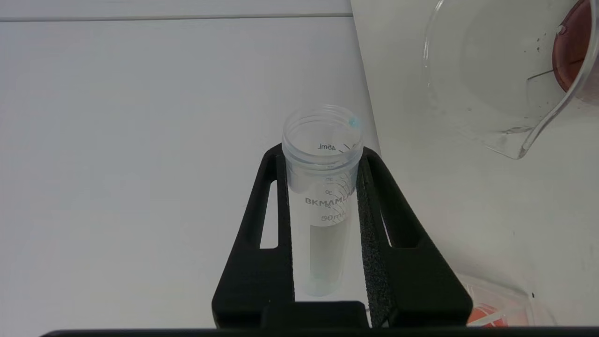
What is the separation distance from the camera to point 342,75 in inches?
16.29

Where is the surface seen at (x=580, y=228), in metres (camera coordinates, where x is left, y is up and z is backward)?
(-0.193, -0.042, -0.204)

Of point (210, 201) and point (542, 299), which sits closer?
point (542, 299)

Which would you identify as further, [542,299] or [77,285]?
[77,285]

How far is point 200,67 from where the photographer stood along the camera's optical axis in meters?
0.360

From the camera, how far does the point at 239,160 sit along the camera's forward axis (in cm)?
36.3

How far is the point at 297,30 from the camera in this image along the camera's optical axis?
1.310 feet

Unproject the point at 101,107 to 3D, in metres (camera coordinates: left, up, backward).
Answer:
(0.213, 0.064, -0.327)

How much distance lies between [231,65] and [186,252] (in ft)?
0.747

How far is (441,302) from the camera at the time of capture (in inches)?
2.53

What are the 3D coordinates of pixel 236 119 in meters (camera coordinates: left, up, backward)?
(0.073, 0.057, -0.366)

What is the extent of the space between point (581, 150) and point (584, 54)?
2.45 inches

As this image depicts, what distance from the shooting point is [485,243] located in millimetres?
280

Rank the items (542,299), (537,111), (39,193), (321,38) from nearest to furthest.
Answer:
1. (537,111)
2. (542,299)
3. (39,193)
4. (321,38)

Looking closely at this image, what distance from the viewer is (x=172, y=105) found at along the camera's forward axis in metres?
0.348

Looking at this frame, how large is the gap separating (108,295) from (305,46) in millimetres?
371

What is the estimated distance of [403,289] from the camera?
0.221 feet

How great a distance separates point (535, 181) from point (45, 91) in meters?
0.463

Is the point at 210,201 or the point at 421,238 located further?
the point at 210,201

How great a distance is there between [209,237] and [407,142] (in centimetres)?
26.2

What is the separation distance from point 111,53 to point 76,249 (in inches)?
8.44

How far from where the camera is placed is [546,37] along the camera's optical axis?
0.624ft

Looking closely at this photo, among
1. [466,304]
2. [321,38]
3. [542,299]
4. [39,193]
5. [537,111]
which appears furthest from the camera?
[321,38]
